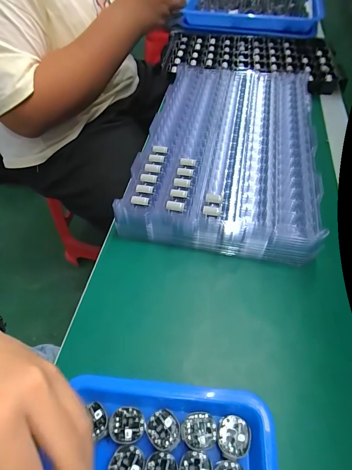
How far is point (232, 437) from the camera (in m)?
0.222
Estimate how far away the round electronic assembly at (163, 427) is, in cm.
22.9
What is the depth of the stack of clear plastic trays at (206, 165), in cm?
42.6
